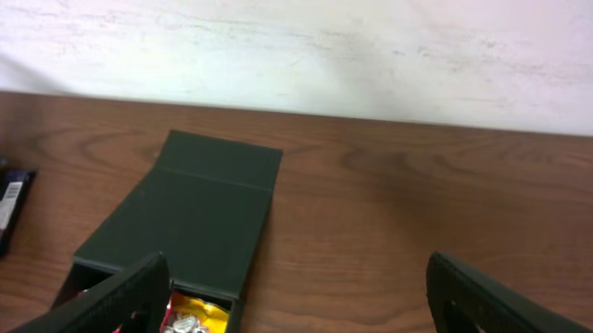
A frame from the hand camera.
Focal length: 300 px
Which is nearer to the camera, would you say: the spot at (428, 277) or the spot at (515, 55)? The spot at (428, 277).
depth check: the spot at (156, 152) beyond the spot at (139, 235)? Yep.
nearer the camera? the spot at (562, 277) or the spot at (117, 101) The spot at (562, 277).
